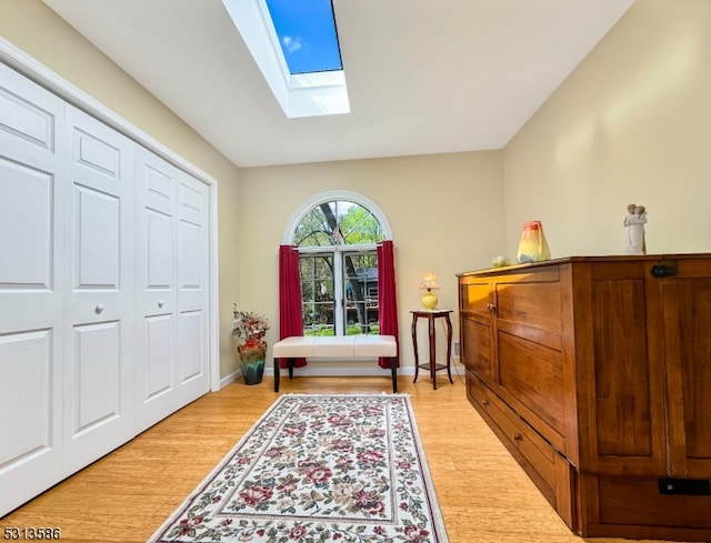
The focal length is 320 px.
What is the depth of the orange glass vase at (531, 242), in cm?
187.1
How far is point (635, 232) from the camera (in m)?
1.48
